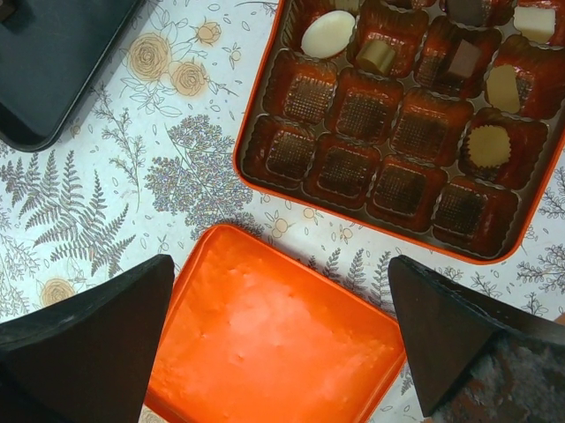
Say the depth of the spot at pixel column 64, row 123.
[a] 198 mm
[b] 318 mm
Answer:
[b] 318 mm
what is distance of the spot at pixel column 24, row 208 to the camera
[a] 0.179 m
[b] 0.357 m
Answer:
[b] 0.357 m
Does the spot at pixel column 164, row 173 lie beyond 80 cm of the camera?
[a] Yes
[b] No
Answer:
[b] No
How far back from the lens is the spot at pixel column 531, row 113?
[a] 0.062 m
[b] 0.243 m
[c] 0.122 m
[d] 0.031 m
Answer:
[b] 0.243 m
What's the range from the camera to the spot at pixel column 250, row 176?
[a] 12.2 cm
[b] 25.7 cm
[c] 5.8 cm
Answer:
[b] 25.7 cm
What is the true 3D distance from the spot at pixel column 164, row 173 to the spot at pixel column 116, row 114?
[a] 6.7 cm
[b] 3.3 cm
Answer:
[a] 6.7 cm
